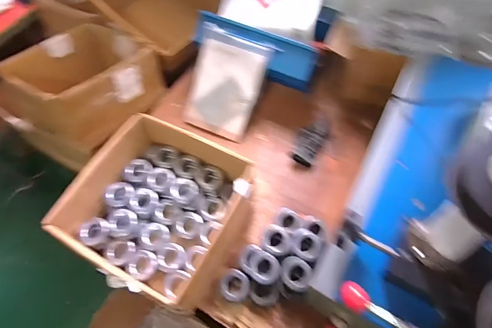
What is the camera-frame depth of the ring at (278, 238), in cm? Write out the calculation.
Edge pixels: (275, 224), (276, 256)
Real size parallel to the image plane ≈ 7.0 cm
Size in the image = √((276 − 275)² + (256 − 224)²) = 32 px
Focal length ≈ 340 px
Distance from the camera = focal length × real size ÷ size in the image = 340 × 7.0 ÷ 32 = 74.4 cm
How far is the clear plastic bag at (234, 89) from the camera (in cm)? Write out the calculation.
Edge pixels: (240, 38), (209, 132)
Real size parallel to the image plane ≈ 27.7 cm
Size in the image = √((240 − 209)² + (132 − 38)²) = 99 px
Distance from the camera = focal length × real size ÷ size in the image = 340 × 27.7 ÷ 99 = 95.1 cm
